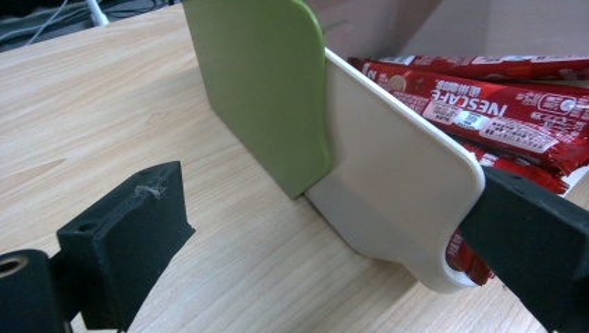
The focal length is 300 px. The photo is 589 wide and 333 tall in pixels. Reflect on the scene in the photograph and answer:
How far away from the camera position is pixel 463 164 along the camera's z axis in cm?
7.3

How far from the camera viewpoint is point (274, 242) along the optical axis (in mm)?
186

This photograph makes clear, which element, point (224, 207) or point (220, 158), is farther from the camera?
point (220, 158)

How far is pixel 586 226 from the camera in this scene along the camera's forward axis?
5.6 cm

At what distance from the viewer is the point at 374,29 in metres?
0.214

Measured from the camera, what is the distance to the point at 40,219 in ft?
0.637

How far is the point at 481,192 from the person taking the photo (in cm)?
7.5

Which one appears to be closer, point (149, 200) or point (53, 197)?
point (149, 200)

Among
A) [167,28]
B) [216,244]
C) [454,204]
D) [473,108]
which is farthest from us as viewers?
[167,28]

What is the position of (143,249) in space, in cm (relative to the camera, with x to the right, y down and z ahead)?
(-3.6, 2.0, 7.2)

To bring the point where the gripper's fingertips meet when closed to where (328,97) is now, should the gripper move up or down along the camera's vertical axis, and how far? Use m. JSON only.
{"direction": "up", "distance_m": 0.034}

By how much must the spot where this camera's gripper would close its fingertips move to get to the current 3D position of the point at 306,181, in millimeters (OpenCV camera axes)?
(-3, 2, 55)

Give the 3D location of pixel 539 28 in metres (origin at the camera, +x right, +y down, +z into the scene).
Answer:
(0.128, -0.072, 0.155)

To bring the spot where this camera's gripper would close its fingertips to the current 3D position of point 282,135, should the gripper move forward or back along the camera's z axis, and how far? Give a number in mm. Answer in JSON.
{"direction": "forward", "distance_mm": 51}

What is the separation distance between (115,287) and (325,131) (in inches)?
3.76

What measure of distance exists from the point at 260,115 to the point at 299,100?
0.162ft

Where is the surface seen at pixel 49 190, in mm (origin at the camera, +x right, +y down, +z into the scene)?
(-170, 17, 208)

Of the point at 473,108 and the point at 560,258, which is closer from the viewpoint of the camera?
the point at 560,258

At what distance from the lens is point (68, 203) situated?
20.2 cm

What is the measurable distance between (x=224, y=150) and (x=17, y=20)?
6.719 ft

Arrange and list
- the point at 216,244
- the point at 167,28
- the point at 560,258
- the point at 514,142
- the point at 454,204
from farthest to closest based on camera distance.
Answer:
1. the point at 167,28
2. the point at 216,244
3. the point at 514,142
4. the point at 454,204
5. the point at 560,258

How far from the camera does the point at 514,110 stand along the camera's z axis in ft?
0.447

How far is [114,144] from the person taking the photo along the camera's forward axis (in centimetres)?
23.5

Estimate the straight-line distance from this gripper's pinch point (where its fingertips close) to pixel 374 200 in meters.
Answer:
0.023

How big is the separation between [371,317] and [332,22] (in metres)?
0.181

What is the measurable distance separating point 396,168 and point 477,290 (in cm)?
12.3
